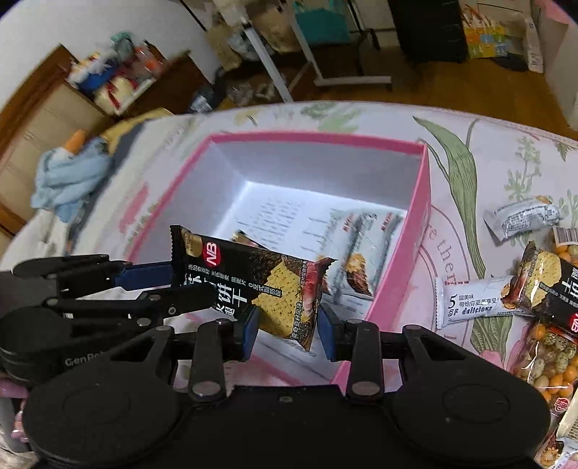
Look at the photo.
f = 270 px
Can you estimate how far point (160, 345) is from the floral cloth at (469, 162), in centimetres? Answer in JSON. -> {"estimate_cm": 35.8}
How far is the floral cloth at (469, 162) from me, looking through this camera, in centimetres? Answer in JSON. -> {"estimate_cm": 26.7}
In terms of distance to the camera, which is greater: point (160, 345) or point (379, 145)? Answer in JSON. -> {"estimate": "point (379, 145)"}
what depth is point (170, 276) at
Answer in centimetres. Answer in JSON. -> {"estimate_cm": 19.7}
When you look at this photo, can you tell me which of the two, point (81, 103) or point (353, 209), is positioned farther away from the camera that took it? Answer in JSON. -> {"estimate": "point (81, 103)"}
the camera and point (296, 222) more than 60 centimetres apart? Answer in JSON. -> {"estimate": false}
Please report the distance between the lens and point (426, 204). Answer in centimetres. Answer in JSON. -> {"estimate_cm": 21.8}
